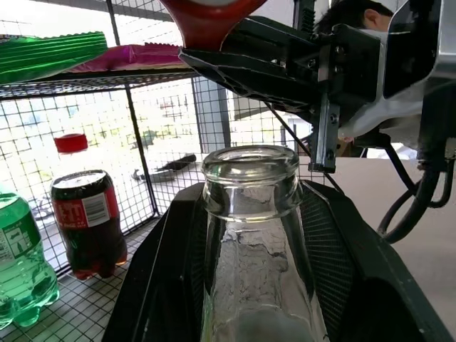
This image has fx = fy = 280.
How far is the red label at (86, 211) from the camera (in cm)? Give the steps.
Actual size: about 3.1 cm
Edges: (83, 199), (90, 227)
Apparent size = sqrt((90 - 83)^2 + (227 - 199)^2) = 29 px
Distance = focal length * actual size / apparent size = 280 * 3.1 / 29 = 29.9 cm
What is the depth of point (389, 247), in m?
0.063
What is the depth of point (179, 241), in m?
0.070
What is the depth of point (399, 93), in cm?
13.3
